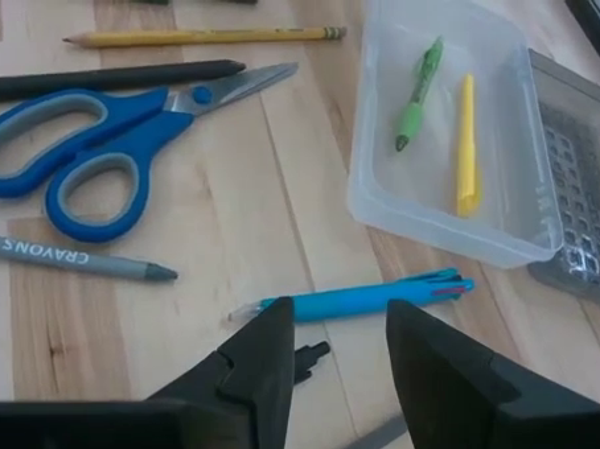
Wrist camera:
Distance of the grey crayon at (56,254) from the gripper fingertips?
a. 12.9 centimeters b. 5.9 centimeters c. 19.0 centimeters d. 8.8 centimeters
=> a
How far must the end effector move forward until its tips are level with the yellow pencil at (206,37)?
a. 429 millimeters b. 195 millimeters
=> b
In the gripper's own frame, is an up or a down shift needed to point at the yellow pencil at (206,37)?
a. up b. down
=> a
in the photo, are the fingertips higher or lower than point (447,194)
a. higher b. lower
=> b
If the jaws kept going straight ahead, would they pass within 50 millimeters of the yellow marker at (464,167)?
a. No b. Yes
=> a
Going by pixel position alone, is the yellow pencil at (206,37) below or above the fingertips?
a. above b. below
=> a
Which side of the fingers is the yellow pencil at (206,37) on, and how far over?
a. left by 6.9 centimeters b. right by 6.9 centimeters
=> a
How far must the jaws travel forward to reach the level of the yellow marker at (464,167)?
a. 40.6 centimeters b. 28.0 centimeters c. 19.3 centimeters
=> c
